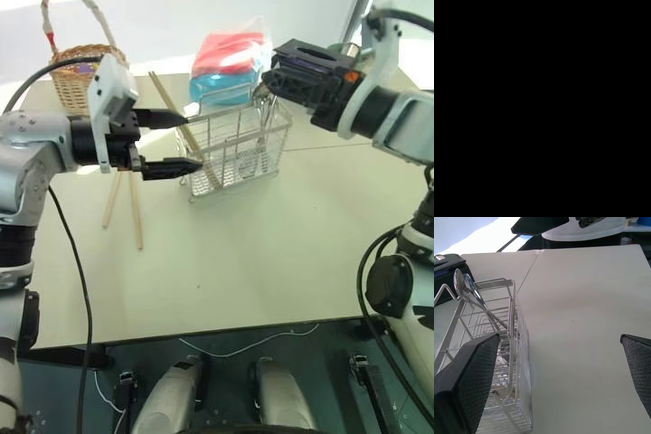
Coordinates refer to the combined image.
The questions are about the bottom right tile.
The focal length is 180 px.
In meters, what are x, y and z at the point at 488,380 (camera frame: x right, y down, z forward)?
(-0.025, 0.026, 0.083)

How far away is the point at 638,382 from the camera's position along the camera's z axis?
85 millimetres

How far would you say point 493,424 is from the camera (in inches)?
8.03

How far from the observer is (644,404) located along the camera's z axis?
7.9 centimetres

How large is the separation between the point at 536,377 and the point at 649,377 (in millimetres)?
246

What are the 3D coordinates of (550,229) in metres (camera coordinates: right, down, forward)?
(0.009, -0.114, 0.210)

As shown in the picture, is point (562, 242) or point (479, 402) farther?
point (562, 242)

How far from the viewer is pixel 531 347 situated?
1.166 feet

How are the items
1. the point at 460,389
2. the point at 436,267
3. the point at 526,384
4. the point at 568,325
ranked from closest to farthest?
1. the point at 460,389
2. the point at 526,384
3. the point at 568,325
4. the point at 436,267

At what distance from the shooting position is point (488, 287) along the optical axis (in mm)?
284

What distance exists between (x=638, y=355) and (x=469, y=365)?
0.248 feet

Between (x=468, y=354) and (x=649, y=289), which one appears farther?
(x=649, y=289)

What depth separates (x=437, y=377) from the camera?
0.062 m

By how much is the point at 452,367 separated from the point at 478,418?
0.081 feet

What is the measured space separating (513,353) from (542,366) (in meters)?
0.156

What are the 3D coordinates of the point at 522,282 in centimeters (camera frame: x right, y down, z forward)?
(-6.2, -13.2, 55.6)

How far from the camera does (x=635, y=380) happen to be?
0.289 feet

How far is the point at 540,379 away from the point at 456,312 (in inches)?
6.59

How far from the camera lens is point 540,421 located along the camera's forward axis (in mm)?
252

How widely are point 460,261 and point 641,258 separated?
0.575 meters

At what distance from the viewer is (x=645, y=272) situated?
0.514 m

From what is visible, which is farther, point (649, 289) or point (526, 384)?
point (649, 289)

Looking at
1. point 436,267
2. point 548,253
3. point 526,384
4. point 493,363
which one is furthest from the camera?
point 548,253
